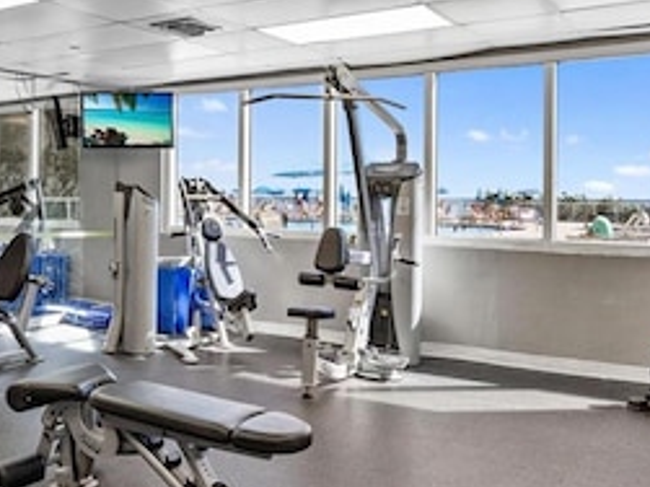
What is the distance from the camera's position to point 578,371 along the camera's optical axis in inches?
230

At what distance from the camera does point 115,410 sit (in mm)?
2656

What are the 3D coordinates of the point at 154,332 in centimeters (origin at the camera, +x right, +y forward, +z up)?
(-147, 620, -75)

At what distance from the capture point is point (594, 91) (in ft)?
19.5

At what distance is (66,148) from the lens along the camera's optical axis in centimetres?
794

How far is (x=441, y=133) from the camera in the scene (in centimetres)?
661

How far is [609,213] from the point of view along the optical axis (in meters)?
5.92

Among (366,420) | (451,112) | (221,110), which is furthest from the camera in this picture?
(221,110)

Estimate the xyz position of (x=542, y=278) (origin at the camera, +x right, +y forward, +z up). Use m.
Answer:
(1.70, 6.04, -0.26)

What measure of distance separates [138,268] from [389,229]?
2.04m

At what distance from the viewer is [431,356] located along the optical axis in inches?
250

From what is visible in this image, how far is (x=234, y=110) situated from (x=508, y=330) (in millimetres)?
3628

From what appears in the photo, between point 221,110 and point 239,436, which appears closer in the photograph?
point 239,436

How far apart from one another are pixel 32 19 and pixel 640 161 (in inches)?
182

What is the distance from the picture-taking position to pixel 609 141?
590cm

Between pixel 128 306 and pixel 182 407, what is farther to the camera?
pixel 128 306

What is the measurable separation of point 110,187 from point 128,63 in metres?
1.91

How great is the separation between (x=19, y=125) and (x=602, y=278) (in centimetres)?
721

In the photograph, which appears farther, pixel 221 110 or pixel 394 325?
pixel 221 110

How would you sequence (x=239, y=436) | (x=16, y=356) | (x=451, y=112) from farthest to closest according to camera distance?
(x=451, y=112)
(x=16, y=356)
(x=239, y=436)

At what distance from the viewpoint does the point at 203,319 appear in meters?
6.87

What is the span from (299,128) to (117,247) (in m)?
2.35

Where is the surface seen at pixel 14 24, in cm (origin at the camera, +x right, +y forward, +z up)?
(-225, 509, 158)
